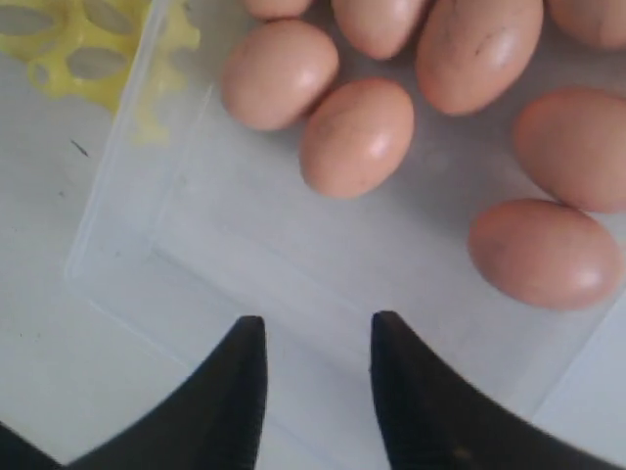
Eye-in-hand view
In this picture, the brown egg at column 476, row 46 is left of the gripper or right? Right.
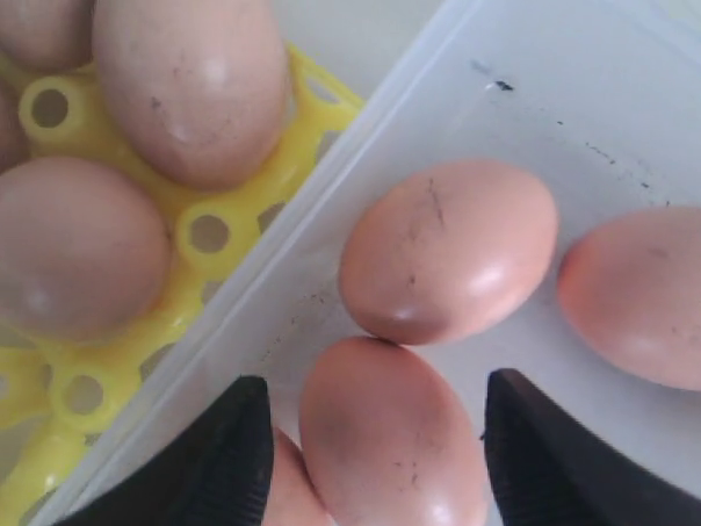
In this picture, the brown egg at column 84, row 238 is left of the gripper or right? Left.
